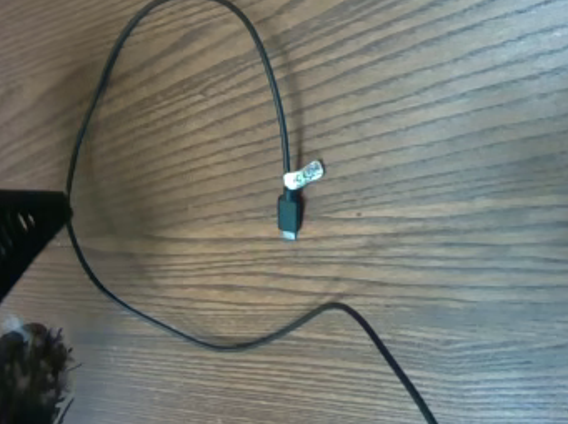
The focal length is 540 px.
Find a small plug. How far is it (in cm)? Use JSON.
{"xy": [288, 203], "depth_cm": 30.3}
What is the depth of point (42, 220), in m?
0.271
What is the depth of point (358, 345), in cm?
30.5
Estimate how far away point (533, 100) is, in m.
0.246
